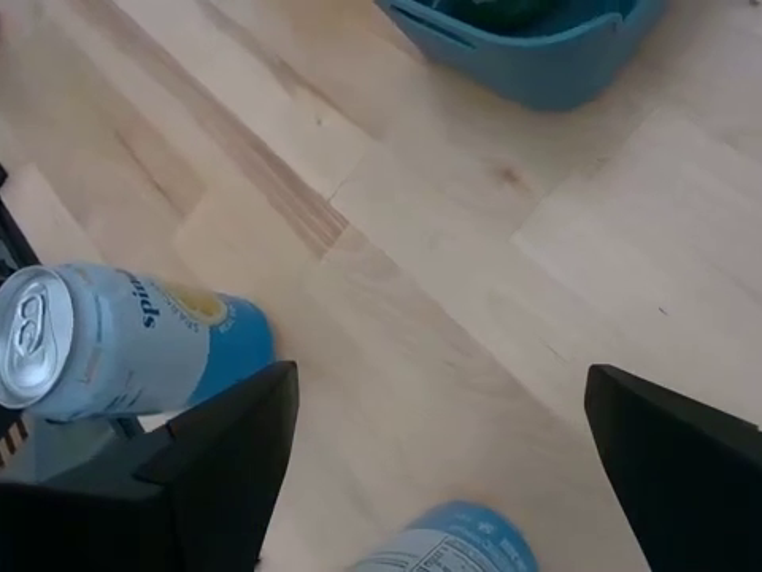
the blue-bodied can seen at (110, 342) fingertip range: 14.7 cm.
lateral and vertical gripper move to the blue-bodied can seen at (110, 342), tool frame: 12.0 cm to the left and 3.2 cm down.
